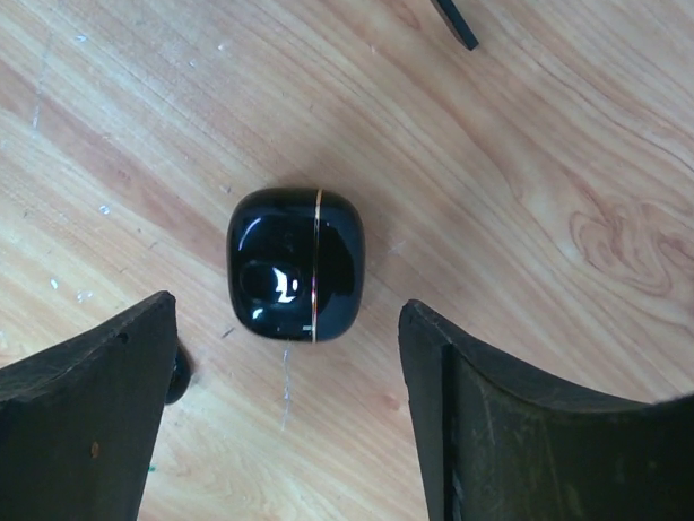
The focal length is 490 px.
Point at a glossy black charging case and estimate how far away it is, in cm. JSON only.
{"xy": [295, 232], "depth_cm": 14.7}
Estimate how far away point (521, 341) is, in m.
0.180
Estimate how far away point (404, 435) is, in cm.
20.3
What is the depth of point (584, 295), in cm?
17.1
